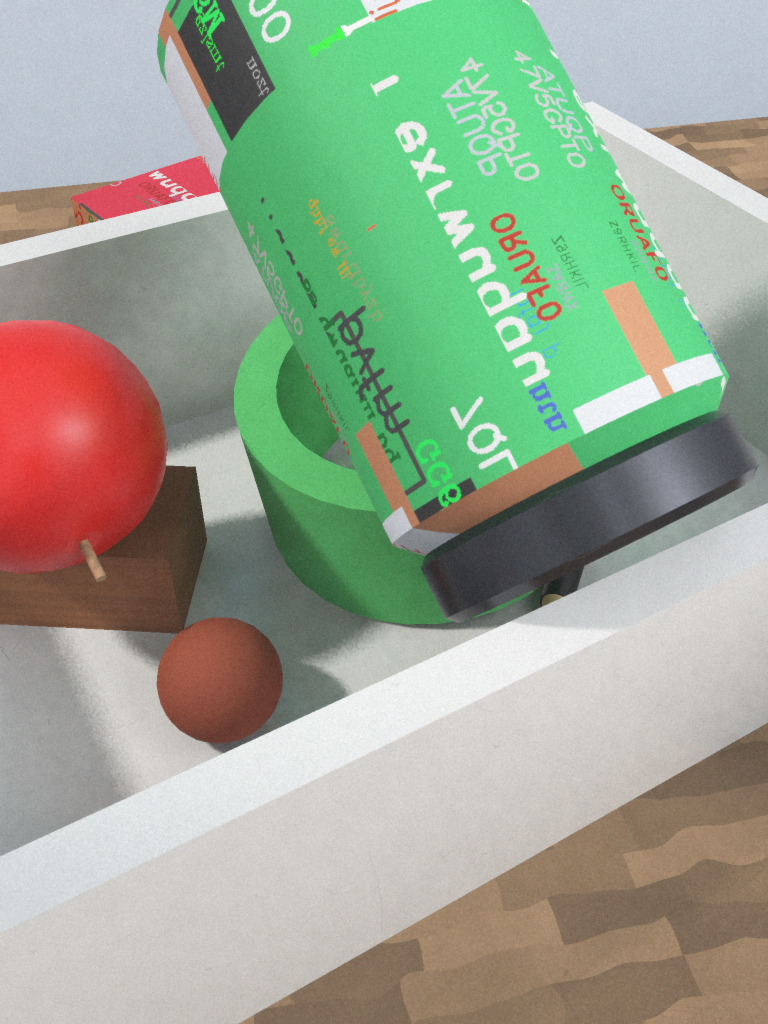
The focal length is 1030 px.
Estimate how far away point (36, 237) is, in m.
0.298
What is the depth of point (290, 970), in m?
0.209
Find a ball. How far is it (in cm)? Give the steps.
Location: (219, 680)
Edge pixels: (220, 617), (220, 743)
Span in pixels = 743 - 617 = 126 px
Real span ≈ 3.0 cm
Depth = focal length × real span / span in pixels = 1030 × 3.0 / 126 = 24.5 cm
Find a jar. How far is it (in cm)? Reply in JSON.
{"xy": [459, 279], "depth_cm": 17.8}
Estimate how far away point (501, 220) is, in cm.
17.8
